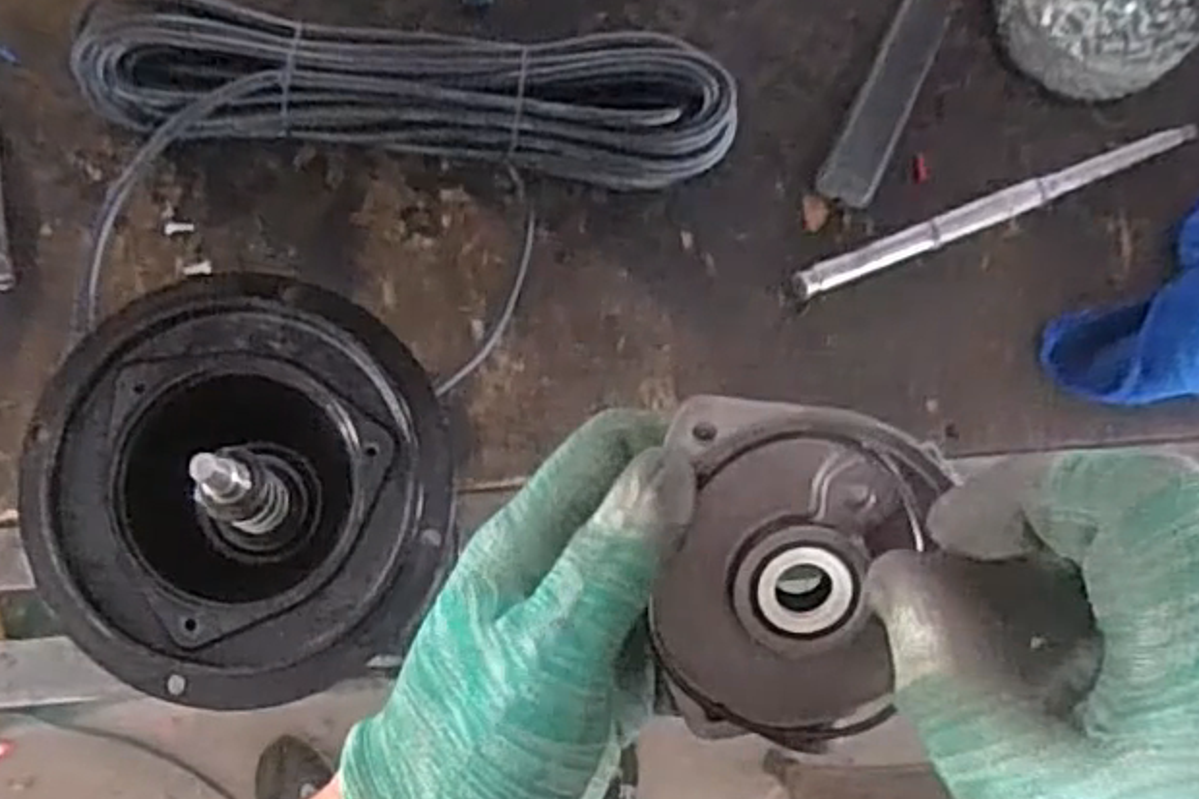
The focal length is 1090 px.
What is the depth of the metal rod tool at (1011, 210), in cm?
64.0
